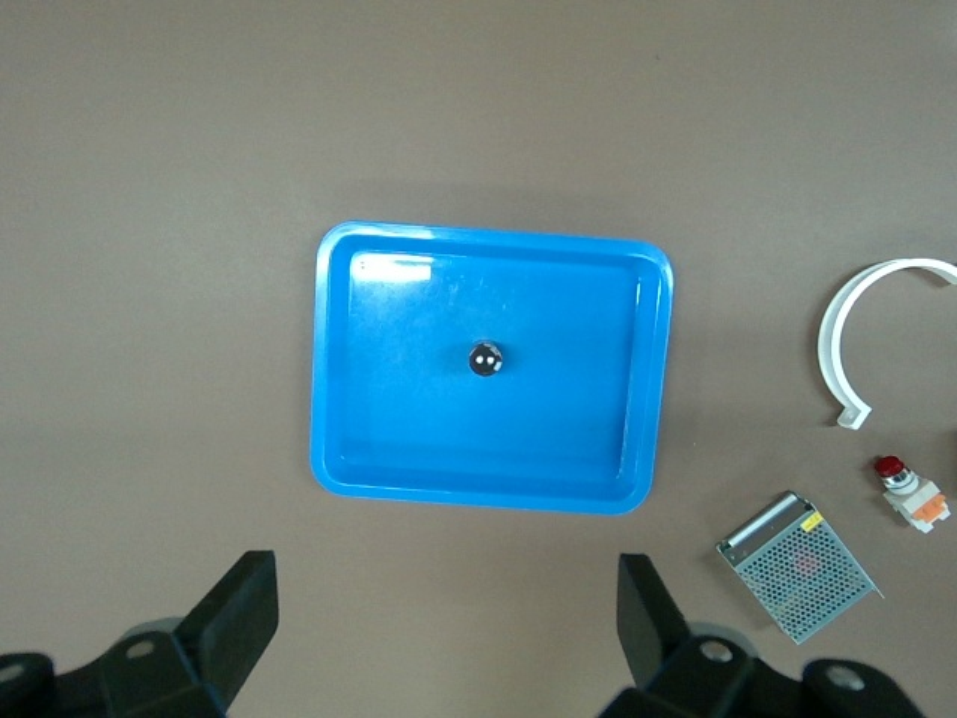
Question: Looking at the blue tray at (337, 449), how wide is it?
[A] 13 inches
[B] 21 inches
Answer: [A] 13 inches

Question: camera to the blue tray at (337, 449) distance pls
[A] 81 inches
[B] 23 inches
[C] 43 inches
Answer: [B] 23 inches

